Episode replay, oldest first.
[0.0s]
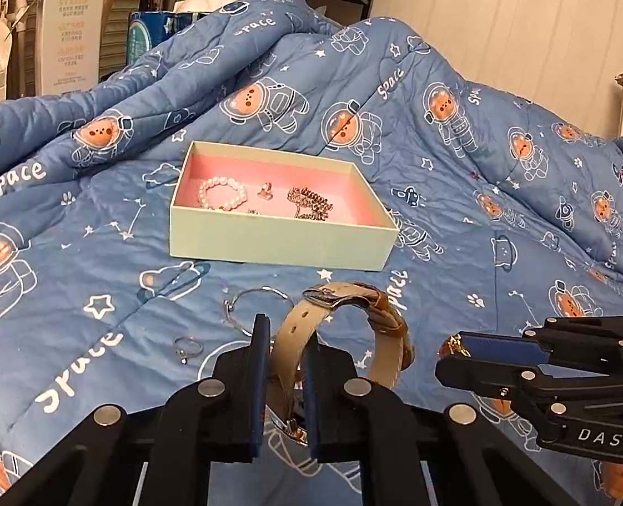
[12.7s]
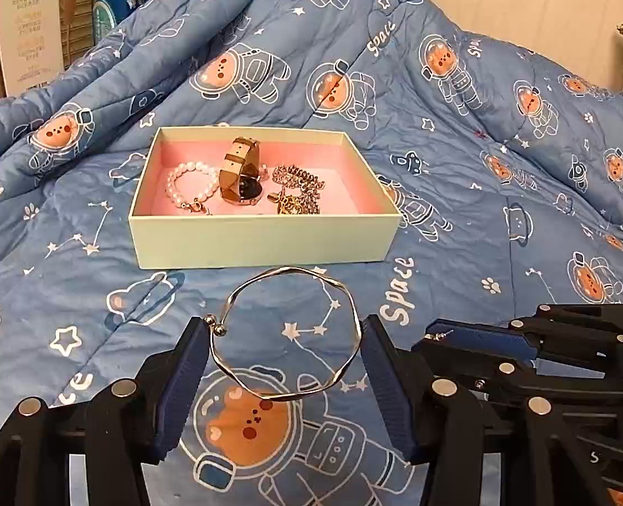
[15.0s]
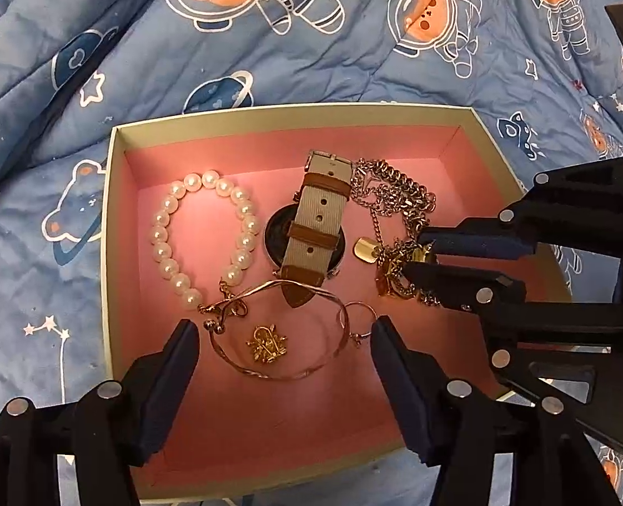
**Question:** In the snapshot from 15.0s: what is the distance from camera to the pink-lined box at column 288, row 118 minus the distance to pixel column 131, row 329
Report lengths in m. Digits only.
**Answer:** 0.035

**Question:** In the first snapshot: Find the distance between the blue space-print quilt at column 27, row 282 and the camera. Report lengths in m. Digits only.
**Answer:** 0.183

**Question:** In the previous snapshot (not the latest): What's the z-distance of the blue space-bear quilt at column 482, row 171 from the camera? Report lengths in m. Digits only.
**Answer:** 0.447

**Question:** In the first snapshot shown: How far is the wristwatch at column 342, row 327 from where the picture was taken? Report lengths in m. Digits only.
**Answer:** 0.256

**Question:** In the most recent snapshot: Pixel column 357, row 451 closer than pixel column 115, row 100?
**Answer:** yes

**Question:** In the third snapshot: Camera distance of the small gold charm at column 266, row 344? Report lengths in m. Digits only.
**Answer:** 0.146

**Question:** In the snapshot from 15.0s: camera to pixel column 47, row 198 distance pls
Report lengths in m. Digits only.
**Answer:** 0.144

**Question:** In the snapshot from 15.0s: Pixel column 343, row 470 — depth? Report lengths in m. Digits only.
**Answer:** 0.088

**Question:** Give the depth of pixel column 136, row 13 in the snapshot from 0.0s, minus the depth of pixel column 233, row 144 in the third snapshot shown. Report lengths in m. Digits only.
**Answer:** 0.323

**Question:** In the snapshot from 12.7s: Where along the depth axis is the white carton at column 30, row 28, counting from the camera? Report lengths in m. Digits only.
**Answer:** 0.304

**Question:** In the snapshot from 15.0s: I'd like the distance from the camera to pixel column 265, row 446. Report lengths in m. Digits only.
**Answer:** 0.127

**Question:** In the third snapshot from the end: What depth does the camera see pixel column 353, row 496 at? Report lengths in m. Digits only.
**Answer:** 0.149

